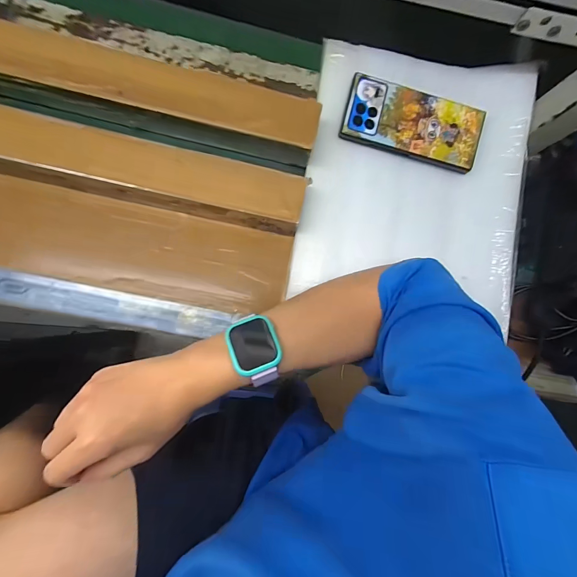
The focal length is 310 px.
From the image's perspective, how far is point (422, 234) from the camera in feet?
1.213

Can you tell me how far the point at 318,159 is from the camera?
365 mm

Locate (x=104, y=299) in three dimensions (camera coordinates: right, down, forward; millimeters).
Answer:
(-196, 12, 336)

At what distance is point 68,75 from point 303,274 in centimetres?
30.0

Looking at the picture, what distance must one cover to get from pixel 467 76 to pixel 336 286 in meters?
0.303

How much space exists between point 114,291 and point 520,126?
490 millimetres

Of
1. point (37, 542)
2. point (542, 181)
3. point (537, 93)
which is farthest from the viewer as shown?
point (542, 181)

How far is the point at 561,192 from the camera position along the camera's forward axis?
0.384 meters

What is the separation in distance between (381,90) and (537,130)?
0.187 metres

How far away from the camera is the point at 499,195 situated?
1.198ft

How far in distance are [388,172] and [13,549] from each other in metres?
0.514

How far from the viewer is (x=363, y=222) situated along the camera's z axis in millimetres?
370

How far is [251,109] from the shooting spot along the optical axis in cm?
32.1

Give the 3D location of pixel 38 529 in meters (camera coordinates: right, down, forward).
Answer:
(-0.227, 0.219, 0.289)

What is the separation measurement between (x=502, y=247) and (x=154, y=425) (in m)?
0.401

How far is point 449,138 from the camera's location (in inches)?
14.27

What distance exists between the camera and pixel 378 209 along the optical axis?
1.216ft

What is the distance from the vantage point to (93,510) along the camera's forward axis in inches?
12.20

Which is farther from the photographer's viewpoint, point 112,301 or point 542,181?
point 542,181

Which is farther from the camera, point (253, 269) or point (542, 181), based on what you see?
point (542, 181)

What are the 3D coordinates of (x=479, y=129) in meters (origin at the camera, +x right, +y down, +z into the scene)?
(0.223, -0.185, 0.363)

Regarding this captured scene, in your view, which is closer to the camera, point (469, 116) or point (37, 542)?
point (37, 542)

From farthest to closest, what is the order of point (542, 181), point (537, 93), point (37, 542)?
1. point (542, 181)
2. point (537, 93)
3. point (37, 542)
